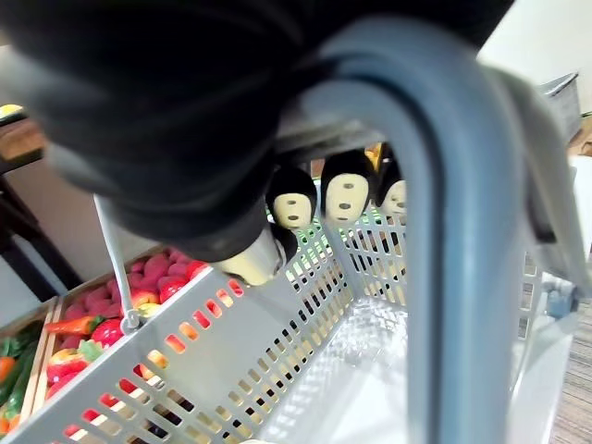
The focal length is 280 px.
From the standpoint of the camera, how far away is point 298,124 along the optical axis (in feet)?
0.207

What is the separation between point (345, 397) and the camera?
0.958 ft

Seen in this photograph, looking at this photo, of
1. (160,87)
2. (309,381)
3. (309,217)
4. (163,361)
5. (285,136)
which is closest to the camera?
(160,87)

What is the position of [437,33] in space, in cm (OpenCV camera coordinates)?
(2.3, -3.1, 4.4)

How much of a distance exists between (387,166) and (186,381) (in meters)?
0.231

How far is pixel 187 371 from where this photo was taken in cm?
23.0

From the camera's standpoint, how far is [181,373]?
22.7cm

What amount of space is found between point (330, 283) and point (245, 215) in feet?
0.947

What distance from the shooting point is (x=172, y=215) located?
6.4 cm

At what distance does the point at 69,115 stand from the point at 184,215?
0.089 feet

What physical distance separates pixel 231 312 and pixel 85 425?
123 millimetres

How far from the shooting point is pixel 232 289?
10.03 inches

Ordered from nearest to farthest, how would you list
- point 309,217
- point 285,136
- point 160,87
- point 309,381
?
point 160,87 < point 285,136 < point 309,217 < point 309,381

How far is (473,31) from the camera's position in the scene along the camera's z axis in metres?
0.048

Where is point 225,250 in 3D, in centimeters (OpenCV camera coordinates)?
(-1.9, 0.5, 8.2)

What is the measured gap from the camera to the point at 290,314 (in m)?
0.305

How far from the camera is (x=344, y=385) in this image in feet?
0.997

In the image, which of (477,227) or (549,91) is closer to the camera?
(477,227)

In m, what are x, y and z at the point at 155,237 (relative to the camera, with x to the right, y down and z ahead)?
(-0.033, 0.001, 0.070)

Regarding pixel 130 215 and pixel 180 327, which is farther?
pixel 180 327

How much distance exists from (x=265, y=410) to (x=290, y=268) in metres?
0.149

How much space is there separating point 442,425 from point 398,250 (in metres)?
0.275
